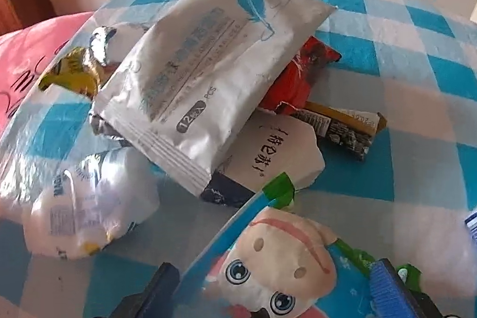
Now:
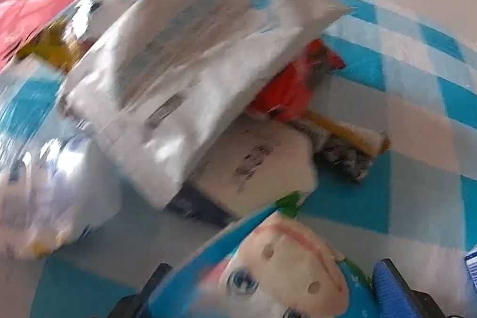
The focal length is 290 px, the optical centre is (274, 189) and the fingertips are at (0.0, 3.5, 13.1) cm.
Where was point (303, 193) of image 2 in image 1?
[312, 174]
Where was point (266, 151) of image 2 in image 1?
[278, 141]
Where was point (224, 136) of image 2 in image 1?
[243, 132]
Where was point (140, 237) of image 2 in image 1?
[179, 226]
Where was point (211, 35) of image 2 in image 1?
[219, 49]
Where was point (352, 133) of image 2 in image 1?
[351, 117]
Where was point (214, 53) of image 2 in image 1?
[224, 65]
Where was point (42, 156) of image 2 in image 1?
[83, 168]
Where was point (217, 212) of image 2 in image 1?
[243, 197]
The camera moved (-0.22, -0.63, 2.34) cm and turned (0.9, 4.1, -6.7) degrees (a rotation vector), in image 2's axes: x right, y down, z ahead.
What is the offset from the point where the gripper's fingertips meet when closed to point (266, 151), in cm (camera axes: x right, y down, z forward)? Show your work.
Match in image 1: (278, 141)
Lens distortion: small
Corrected for the turn = (278, 141) rotated by (-0.9, -4.1, 6.7) degrees = (263, 145)
Disparity in y = 145 − 151 = -6 px, too small to triangulate
Estimated depth ≈ 12.7 cm
Right of the camera = (x − centre x) × depth / focal length = (266 − 274) × 12.7 / 290 = -0.4 cm
Down from the camera = (y − centre y) × depth / focal length = (151 − 189) × 12.7 / 290 = -1.7 cm
Offset = (right, down, depth) − fingertips = (-0.4, -1.7, 12.7) − (0.0, 3.5, 13.1) = (-0.4, -5.2, -0.4) cm
Is that point where the fingertips would close? no
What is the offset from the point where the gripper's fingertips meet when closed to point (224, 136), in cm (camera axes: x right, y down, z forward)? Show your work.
Match in image 1: (243, 132)
Lens distortion: small
Corrected for the turn = (243, 132) rotated by (-0.9, -4.1, 6.7) degrees = (229, 132)
Disparity in x = 229 − 224 = 5 px, too small to triangulate
Estimated depth ≈ 12.3 cm
Right of the camera = (x − centre x) × depth / focal length = (224 − 274) × 12.3 / 290 = -2.1 cm
Down from the camera = (y − centre y) × depth / focal length = (136 − 189) × 12.3 / 290 = -2.2 cm
Offset = (right, down, depth) − fingertips = (-2.1, -2.2, 12.3) − (0.0, 3.5, 13.1) = (-2.1, -5.7, -0.8) cm
Is that point where the fingertips would close? no
